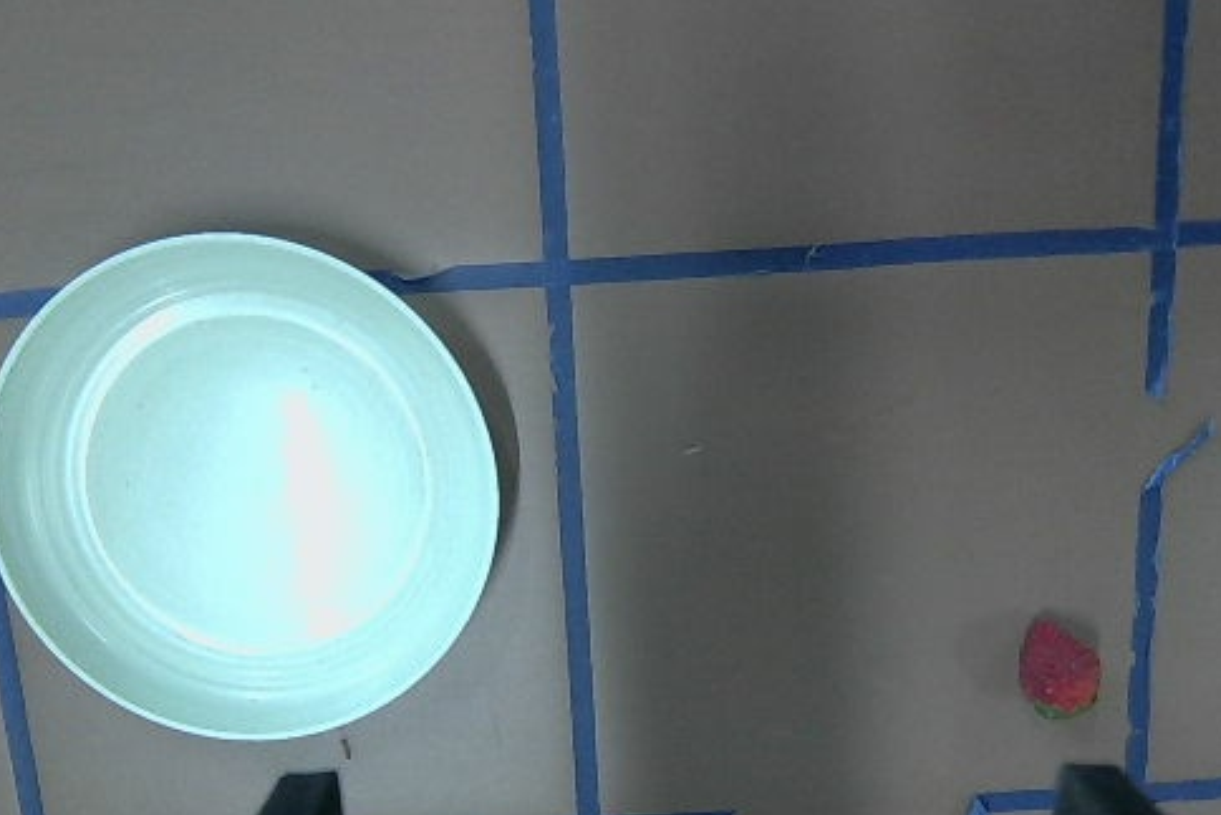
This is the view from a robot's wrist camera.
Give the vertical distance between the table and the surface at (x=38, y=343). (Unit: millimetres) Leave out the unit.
18
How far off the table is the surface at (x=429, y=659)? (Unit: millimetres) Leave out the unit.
16
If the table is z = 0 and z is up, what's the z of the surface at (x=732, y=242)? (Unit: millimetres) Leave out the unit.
0
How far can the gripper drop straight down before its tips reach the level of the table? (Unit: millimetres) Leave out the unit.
323
